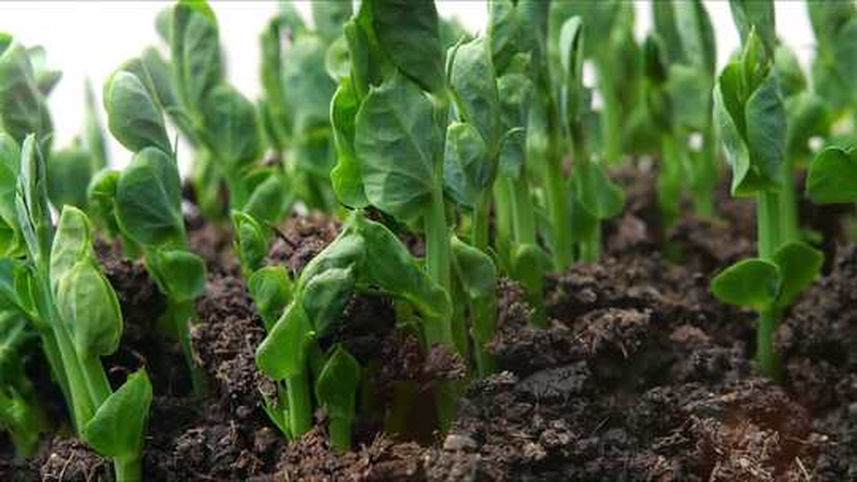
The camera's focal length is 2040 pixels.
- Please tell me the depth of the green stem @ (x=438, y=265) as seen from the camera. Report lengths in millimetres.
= 370
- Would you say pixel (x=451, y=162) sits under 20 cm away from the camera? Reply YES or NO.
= NO
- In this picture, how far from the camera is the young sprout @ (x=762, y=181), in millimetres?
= 396
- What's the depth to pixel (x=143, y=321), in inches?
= 16.4
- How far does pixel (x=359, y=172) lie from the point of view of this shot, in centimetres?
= 37.3
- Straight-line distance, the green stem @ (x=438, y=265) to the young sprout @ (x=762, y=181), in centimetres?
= 7.0
